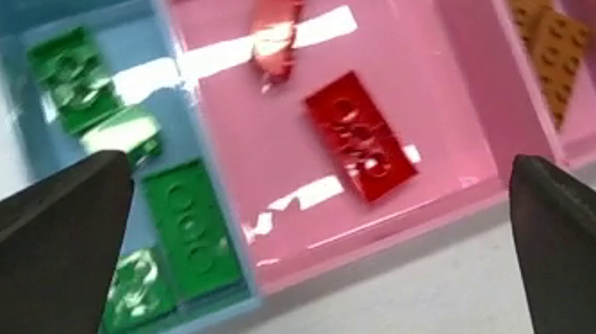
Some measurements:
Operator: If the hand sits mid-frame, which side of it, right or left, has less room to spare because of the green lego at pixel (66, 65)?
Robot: left
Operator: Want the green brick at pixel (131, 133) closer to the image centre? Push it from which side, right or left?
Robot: left
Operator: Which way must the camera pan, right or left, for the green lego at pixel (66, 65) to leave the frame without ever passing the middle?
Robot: right
